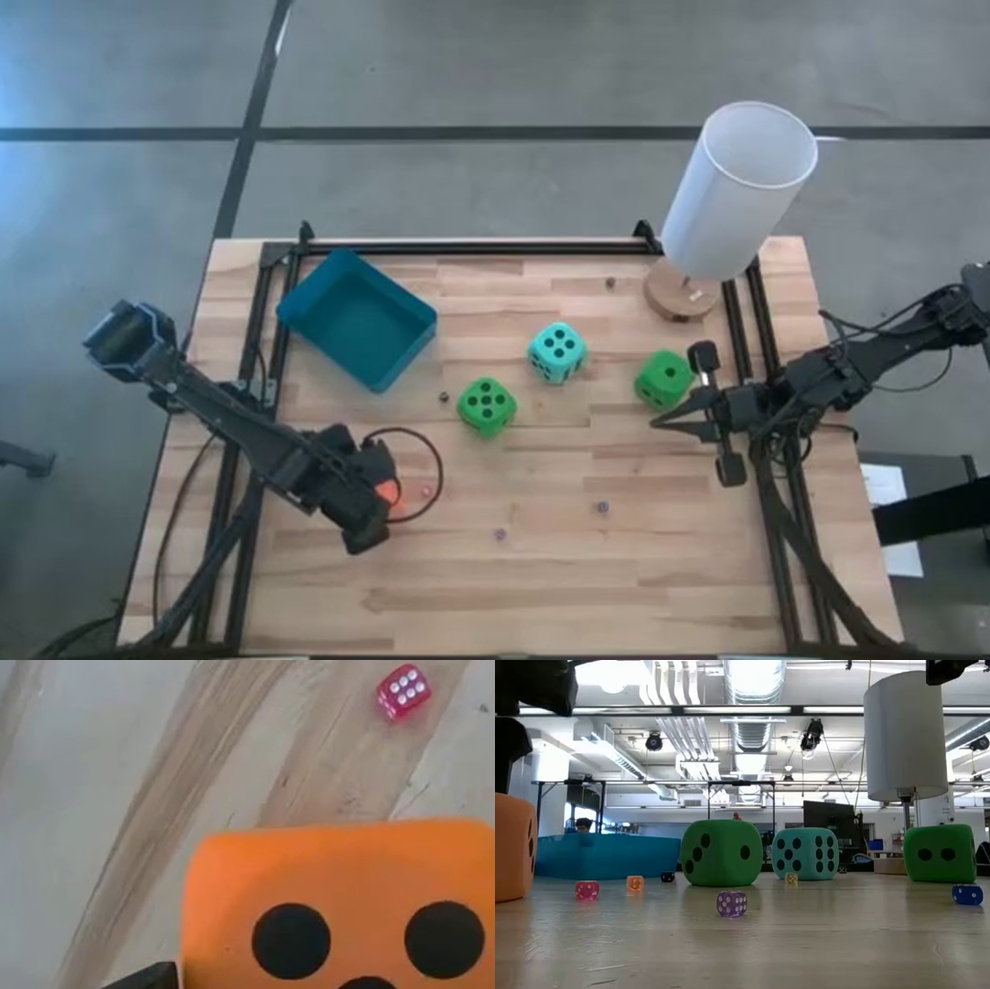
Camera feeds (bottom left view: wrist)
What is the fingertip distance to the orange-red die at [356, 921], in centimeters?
1.4

